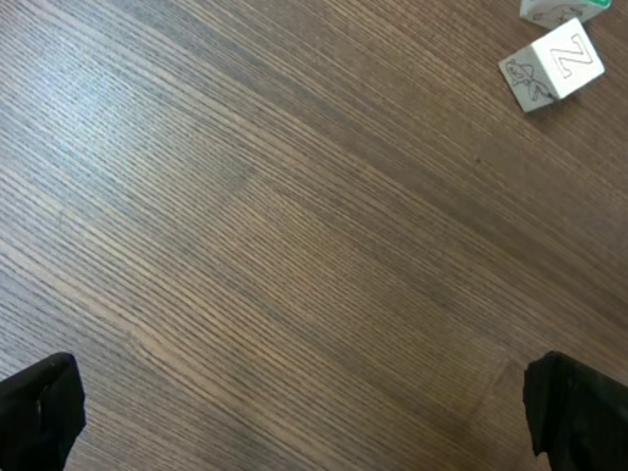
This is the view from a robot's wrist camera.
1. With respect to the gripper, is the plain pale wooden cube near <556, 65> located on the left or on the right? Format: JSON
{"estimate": "right"}
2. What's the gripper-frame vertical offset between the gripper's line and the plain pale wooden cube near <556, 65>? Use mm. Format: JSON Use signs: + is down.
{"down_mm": -37}
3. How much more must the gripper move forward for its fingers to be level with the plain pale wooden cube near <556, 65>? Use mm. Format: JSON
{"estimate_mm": 162}
